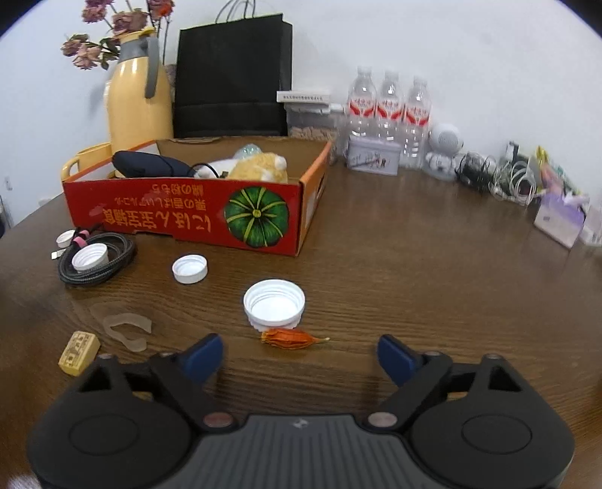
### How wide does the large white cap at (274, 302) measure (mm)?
Roughly 40 millimetres

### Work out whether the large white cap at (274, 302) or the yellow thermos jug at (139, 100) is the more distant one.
The yellow thermos jug

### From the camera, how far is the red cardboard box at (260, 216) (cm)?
Roughly 23.6 centimetres

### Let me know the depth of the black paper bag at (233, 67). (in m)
Roughly 0.455 metres

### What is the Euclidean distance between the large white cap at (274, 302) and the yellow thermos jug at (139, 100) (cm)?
Roughly 48.6 centimetres

